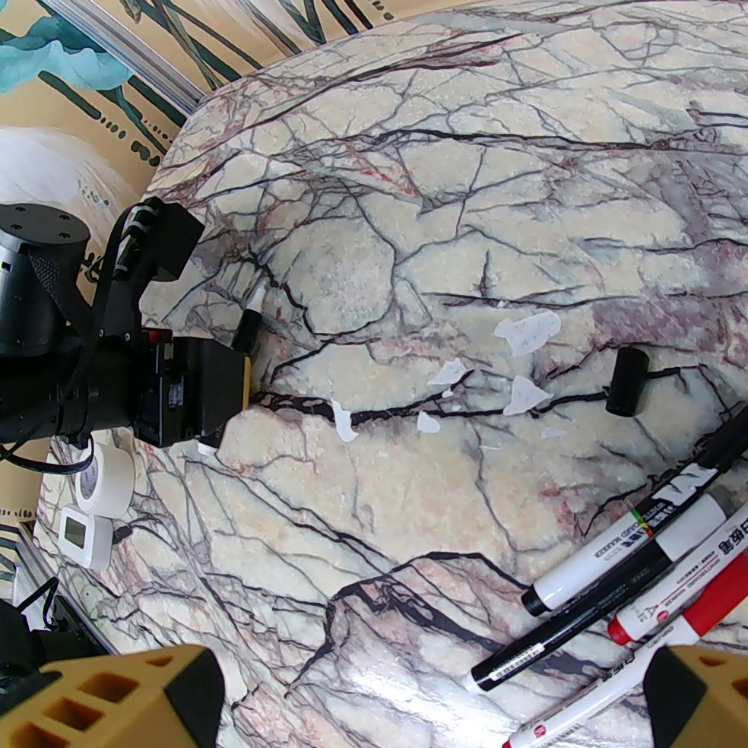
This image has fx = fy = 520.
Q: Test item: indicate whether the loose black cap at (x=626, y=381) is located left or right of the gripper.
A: Right
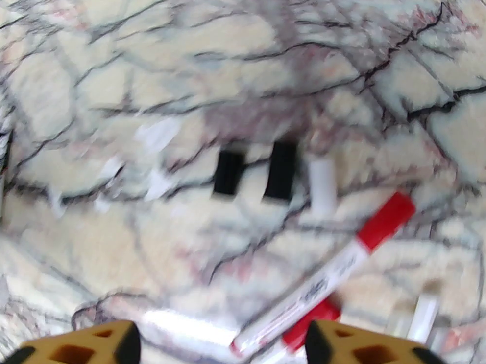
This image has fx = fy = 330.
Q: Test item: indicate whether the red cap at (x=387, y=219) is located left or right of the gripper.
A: Right
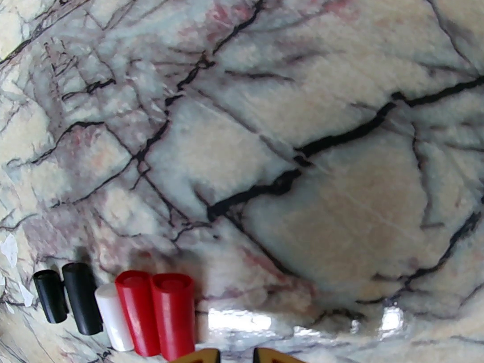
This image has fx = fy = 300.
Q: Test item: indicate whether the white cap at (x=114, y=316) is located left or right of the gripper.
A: Left
